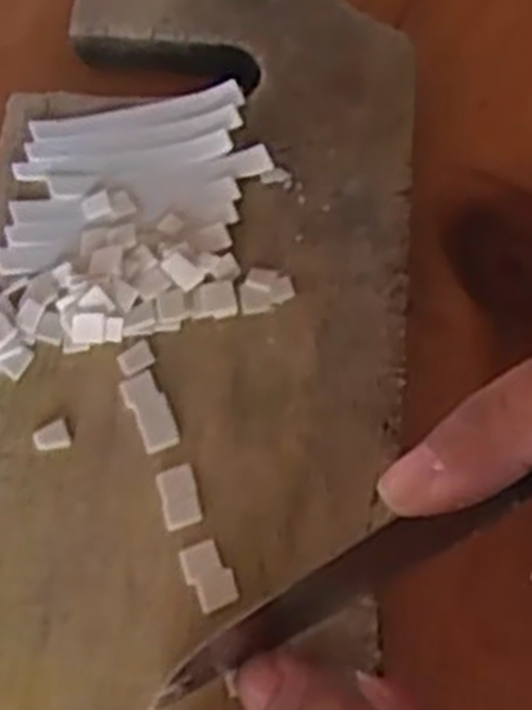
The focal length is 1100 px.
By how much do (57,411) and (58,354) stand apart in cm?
1.3

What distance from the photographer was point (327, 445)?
0.733ft

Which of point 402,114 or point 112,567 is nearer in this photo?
point 112,567

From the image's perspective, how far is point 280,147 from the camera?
0.256 meters

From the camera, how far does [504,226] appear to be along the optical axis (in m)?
0.264

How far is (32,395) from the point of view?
228mm

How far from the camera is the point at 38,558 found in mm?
212

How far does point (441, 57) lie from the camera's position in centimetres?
29.5

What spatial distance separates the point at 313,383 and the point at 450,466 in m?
0.048

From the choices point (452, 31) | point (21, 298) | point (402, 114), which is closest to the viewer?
point (21, 298)

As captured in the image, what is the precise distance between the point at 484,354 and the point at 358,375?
1.36 inches

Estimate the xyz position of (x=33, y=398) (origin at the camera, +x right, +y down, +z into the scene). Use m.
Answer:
(-0.048, 0.009, 0.228)

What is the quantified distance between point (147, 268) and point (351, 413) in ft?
0.177

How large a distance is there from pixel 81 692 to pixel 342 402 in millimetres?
74

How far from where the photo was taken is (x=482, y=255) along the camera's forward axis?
0.854 ft

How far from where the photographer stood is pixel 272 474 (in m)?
0.221

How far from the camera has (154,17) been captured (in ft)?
0.907

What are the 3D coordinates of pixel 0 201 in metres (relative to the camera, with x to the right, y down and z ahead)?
(-0.061, -0.035, 0.247)

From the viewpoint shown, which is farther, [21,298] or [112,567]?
[21,298]

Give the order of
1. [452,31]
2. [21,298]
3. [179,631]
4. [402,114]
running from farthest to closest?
[452,31]
[402,114]
[21,298]
[179,631]

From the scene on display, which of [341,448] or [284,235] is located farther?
[284,235]

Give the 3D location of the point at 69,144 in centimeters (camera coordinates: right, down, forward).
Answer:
(-4.6, -4.9, 25.5)
